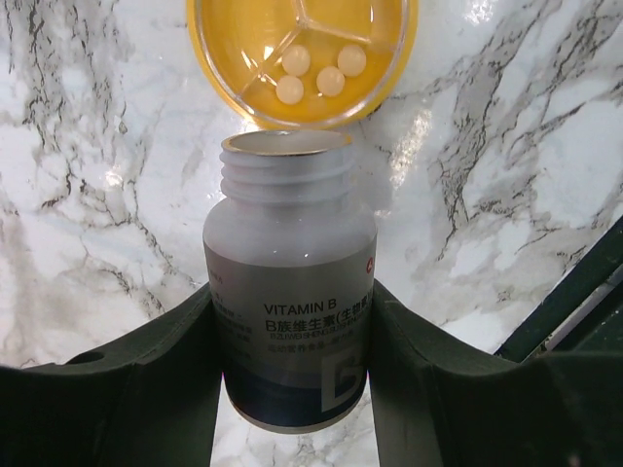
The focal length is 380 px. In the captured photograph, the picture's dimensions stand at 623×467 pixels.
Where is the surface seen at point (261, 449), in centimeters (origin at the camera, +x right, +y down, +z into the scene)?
(-3.8, 15.1, 27.1)

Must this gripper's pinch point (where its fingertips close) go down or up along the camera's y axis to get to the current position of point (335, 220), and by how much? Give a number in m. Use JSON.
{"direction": "up", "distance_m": 0.023}

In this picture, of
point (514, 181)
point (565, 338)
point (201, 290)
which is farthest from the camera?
point (565, 338)

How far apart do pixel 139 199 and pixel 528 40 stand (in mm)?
171

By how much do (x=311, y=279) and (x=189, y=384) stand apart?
41mm

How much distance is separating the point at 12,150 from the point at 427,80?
0.180 metres

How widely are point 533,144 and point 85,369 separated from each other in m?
0.166

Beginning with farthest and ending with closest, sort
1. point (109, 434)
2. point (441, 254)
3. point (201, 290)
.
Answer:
point (441, 254)
point (201, 290)
point (109, 434)

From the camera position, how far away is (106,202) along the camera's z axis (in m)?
0.178

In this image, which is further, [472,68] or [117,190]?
[117,190]

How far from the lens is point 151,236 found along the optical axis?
186mm

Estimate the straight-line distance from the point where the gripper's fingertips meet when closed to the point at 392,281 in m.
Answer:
0.062

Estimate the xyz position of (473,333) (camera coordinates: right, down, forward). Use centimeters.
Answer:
(8.6, 5.1, 20.5)

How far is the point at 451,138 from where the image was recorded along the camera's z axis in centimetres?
15.3

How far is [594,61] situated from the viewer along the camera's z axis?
0.448ft

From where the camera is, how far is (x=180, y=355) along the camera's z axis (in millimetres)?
90

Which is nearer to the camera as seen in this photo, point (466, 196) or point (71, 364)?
point (71, 364)

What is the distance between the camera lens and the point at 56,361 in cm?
23.7

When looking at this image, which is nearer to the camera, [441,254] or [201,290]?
[201,290]

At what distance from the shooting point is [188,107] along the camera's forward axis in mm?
154

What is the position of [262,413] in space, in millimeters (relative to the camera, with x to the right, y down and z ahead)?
(-15, 52, 113)

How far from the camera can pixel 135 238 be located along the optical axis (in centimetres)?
18.7

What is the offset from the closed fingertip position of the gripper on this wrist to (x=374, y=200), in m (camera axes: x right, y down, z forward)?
(0.033, -0.035, 0.020)

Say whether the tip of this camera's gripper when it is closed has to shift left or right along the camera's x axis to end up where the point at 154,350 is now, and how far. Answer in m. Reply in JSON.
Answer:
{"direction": "left", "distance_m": 0.027}

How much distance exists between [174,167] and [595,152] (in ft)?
0.577

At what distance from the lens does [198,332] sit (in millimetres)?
103

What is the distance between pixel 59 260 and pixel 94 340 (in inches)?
2.24
